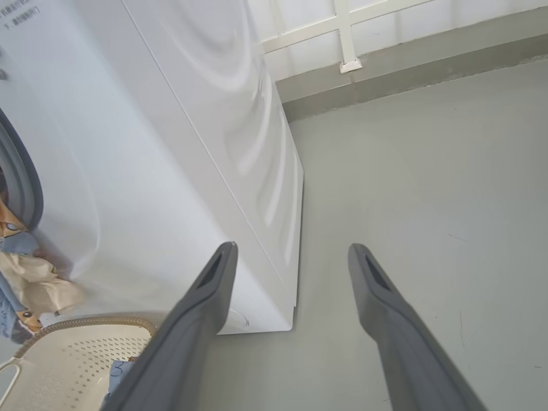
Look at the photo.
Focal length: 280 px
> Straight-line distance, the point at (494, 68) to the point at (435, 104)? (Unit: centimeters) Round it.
approximately 22 centimeters
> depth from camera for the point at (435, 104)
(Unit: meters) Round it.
approximately 0.75 meters
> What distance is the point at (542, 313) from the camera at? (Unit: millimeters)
approximately 330 millimeters
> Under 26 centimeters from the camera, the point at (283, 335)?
no
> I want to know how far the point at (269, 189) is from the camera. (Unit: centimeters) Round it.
approximately 43 centimeters
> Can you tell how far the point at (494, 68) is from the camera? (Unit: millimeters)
approximately 764 millimeters
